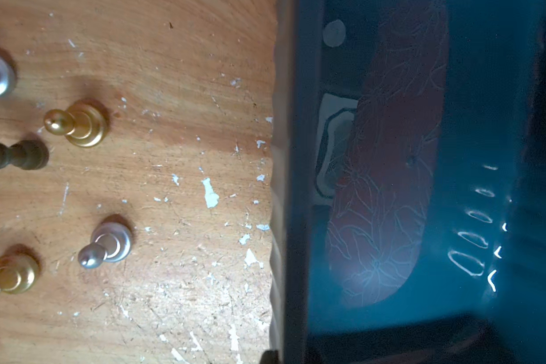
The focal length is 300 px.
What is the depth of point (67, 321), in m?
0.209
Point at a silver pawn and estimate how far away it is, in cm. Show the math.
Pixel: (109, 247)
Opposite edges: (93, 268), (123, 225)
Size in pixels = √((123 - 93)² + (268 - 225)²) = 52 px
Real size ≈ 3.3 cm
Distance from the camera = focal length · real size / size in pixels = 300 · 3.3 / 52 = 19.0 cm
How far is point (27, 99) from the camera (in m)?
0.188
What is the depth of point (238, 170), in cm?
21.4
